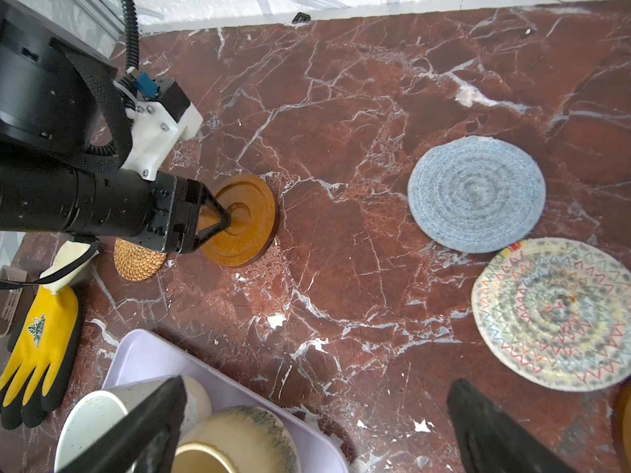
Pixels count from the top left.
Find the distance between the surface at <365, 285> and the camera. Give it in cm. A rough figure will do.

Depth: 26 centimeters.

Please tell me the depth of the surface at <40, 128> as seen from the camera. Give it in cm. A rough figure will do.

Roughly 15 centimeters.

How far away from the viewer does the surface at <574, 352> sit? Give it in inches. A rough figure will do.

The camera is 8 inches from the surface at <574, 352>.

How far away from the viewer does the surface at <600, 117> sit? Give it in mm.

Somewhere near 231 millimeters.

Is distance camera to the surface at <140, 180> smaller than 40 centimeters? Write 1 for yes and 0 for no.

1

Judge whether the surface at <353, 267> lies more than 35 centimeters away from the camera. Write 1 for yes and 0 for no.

0

